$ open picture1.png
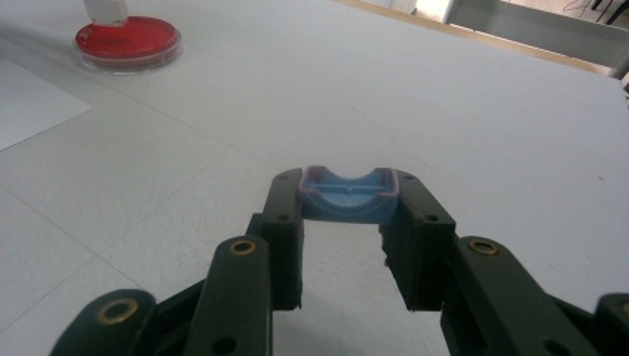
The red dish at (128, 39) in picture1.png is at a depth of 262 mm.
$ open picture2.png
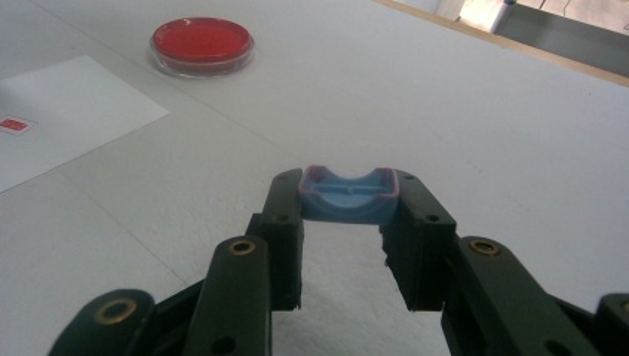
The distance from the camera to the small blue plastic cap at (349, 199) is 74 mm.
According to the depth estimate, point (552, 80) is 309 mm from the camera.
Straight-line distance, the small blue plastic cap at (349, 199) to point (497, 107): 244 mm.
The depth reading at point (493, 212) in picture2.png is 181 mm.
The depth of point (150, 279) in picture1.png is 137 mm.
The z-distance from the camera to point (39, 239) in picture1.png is 145 mm.
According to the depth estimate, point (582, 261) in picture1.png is 165 mm from the camera.
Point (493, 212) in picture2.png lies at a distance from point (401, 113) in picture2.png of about 96 mm.
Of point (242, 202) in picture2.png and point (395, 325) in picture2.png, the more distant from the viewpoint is point (242, 202) in picture2.png.
